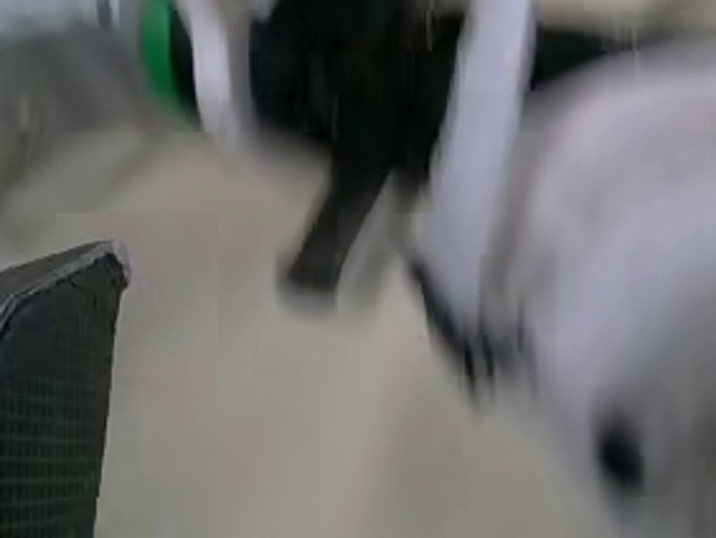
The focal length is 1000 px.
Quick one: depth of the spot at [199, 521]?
The camera sees the spot at [199, 521] at a depth of 25.3cm.
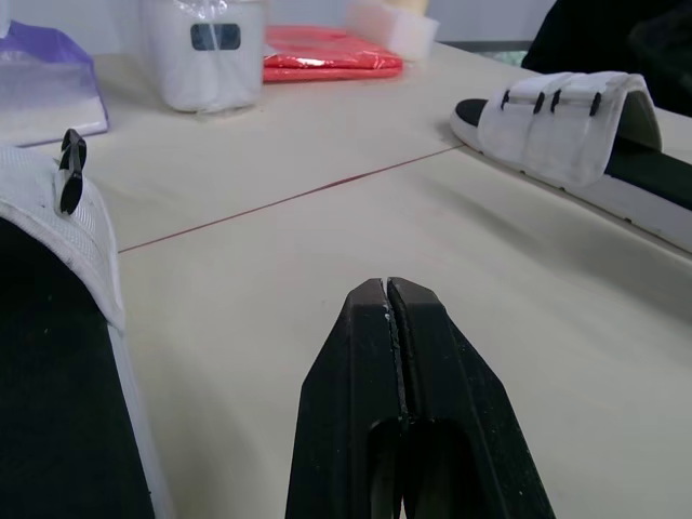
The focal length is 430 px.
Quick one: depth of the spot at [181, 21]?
The camera sees the spot at [181, 21] at a depth of 32.1cm.
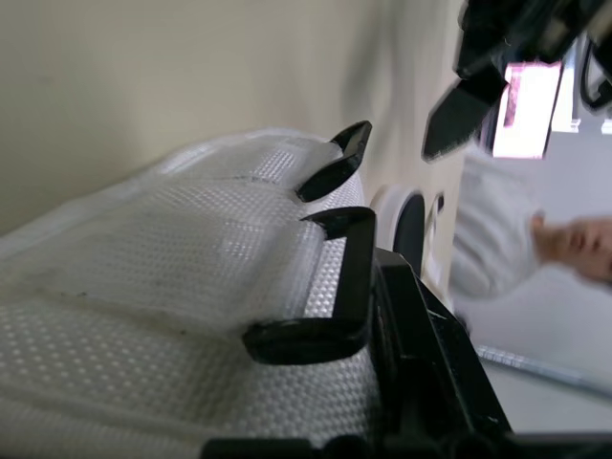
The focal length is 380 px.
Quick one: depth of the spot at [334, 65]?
The camera sees the spot at [334, 65] at a depth of 21.7cm.
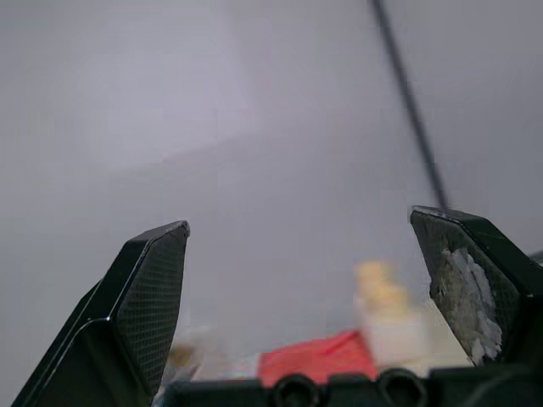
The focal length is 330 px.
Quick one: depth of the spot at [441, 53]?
The camera sees the spot at [441, 53] at a depth of 74.1cm.
